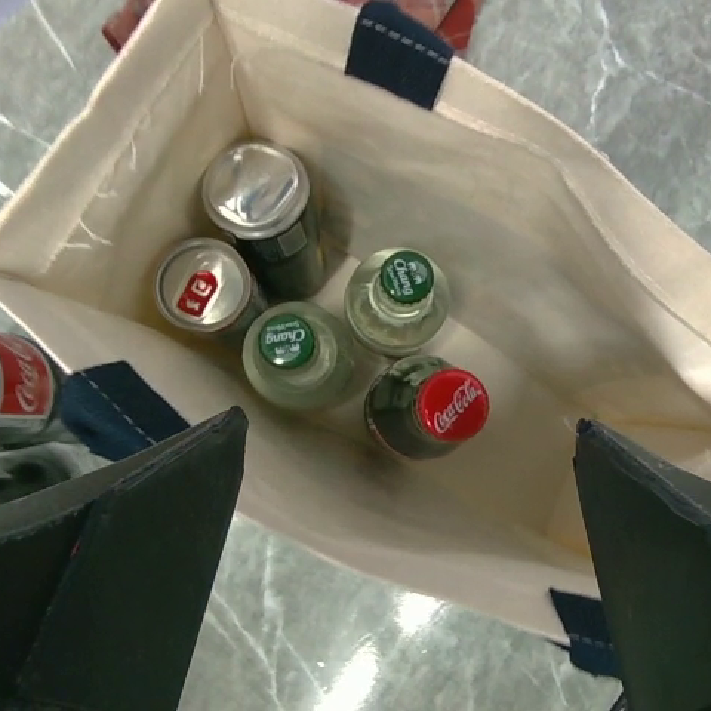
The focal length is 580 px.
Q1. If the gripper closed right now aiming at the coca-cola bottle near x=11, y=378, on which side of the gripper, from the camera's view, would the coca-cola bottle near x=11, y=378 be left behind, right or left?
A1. left

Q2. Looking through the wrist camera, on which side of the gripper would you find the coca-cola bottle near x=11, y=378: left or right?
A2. left

